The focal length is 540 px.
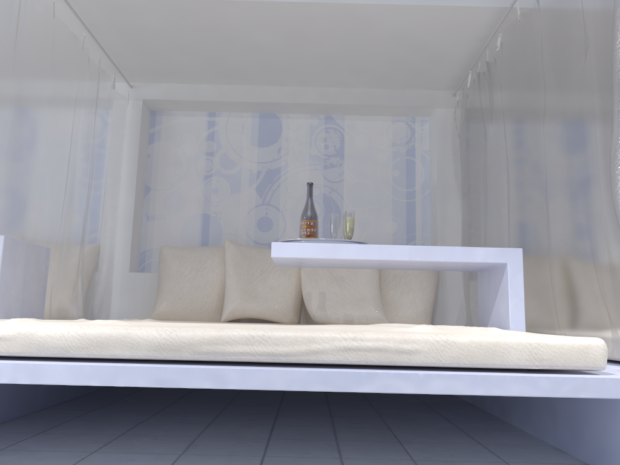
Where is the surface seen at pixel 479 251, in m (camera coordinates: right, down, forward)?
(0.72, 0.08, 2.27)

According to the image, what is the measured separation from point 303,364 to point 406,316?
1805mm

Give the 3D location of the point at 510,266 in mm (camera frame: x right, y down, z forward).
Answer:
(843, 142, 2262)

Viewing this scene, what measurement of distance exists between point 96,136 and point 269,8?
1.23m

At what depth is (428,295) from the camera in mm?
3329

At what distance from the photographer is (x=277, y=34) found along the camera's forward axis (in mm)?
3010

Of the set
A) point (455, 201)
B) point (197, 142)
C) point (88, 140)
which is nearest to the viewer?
point (88, 140)

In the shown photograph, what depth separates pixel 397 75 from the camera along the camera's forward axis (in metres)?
3.48

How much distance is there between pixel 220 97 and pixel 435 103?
4.80 ft

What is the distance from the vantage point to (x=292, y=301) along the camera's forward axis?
3.31m

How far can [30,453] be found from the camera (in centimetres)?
166

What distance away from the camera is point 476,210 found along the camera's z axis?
3130 millimetres

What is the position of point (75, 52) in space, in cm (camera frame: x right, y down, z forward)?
(-123, -94, 281)

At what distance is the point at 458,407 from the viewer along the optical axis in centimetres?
278

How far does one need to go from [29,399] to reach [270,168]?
2107 millimetres

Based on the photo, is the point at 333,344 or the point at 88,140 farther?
the point at 88,140

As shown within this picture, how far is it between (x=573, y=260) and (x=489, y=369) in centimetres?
67

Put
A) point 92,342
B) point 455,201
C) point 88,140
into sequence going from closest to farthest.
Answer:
point 92,342
point 88,140
point 455,201

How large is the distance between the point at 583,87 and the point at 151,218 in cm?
280

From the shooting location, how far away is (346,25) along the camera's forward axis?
2.89 m

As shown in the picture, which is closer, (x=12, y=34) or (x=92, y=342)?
(x=92, y=342)

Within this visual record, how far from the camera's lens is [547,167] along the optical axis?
7.12 feet

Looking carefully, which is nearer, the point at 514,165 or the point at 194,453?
the point at 194,453
